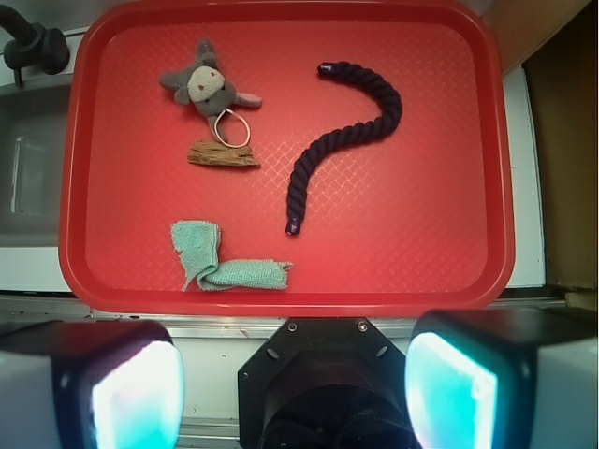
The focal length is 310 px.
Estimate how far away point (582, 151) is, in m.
0.243
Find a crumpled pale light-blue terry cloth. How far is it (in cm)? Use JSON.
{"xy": [201, 249], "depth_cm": 26.5}
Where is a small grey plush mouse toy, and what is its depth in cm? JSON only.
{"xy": [209, 88], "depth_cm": 26.5}
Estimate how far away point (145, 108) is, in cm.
30.2
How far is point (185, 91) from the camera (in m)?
0.271
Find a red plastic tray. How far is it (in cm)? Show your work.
Position in the image: (422, 243)
Edge pixels: (65, 159), (507, 158)
Apparent span = sqrt((507 - 65)**2 + (159 - 158)**2) = 442 px
True span ~ 42.3 cm
Depth = focal length * true span / apparent span = 310 * 42.3 / 442 = 29.7 cm
